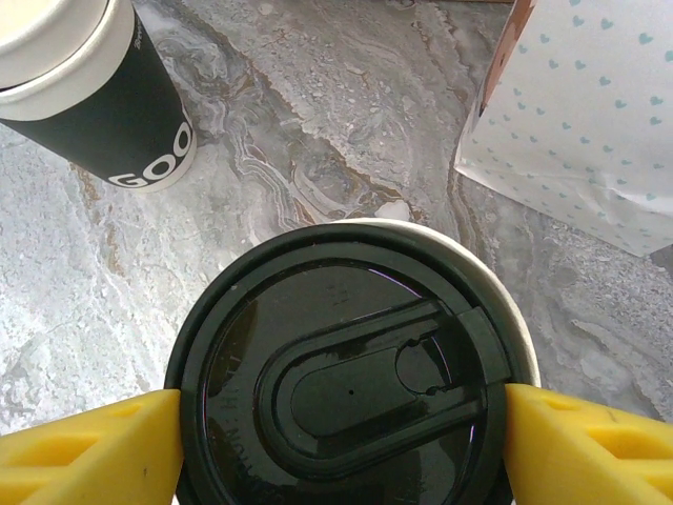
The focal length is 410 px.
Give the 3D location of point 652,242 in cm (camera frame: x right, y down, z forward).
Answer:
(15.5, -0.5, 20.0)

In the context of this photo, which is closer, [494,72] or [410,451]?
[410,451]

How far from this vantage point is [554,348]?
21.1 centimetres

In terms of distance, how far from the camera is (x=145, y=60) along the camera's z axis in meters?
0.18

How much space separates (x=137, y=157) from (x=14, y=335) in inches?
5.08

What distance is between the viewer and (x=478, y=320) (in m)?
0.10

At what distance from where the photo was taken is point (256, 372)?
0.10 meters

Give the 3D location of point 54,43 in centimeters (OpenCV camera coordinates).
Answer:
(-9.6, -7.1, 13.8)

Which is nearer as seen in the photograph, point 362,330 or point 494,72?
point 362,330

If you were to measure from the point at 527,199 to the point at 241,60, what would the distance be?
20.4 cm

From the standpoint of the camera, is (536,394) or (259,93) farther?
(259,93)

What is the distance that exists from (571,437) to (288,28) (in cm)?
29.2

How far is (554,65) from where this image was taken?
0.14 m

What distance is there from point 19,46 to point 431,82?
212 millimetres

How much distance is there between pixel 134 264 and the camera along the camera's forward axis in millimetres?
241

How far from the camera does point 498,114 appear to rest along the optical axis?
0.594 ft

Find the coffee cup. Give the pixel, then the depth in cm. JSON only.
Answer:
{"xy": [347, 359], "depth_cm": 9.8}

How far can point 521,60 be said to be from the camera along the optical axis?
15.1cm
